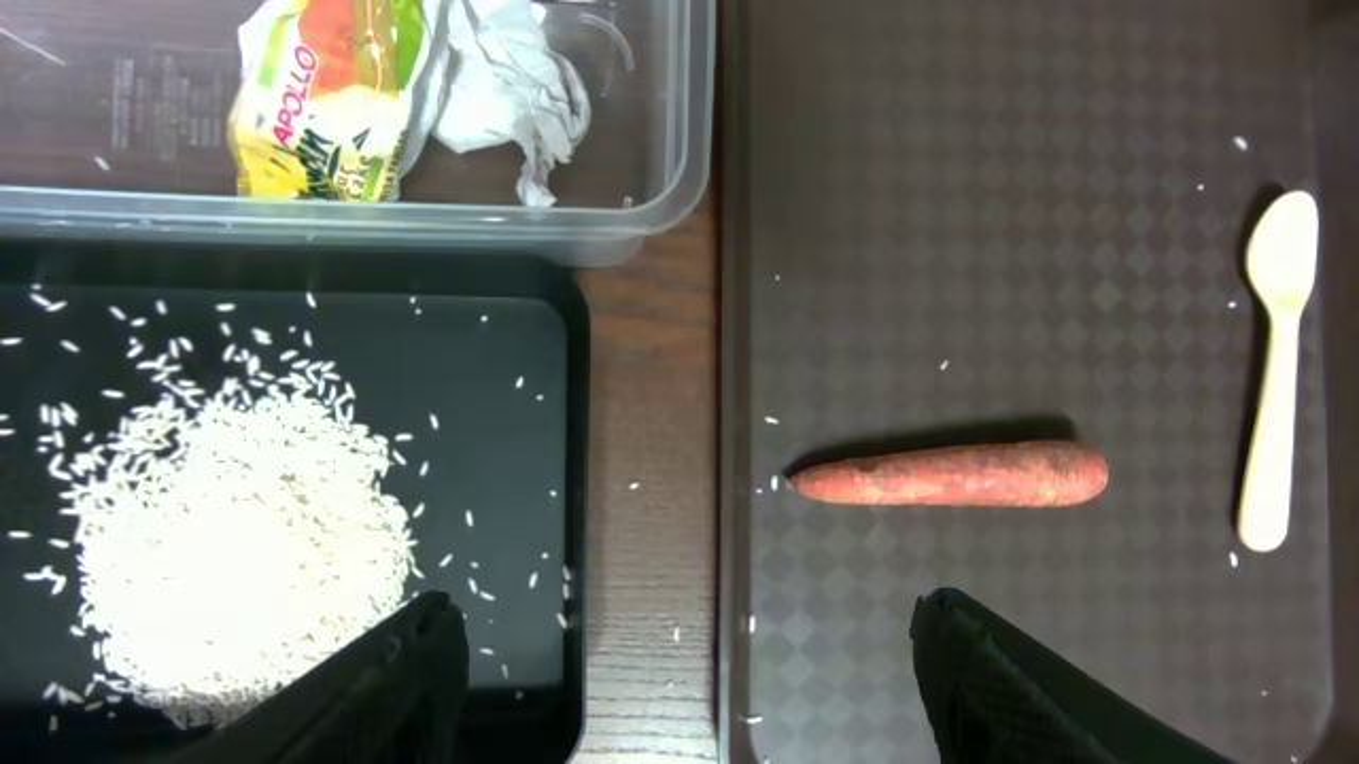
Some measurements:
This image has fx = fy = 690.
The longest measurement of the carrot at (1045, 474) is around 12.6 centimeters.
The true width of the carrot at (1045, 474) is 2.2 centimeters.
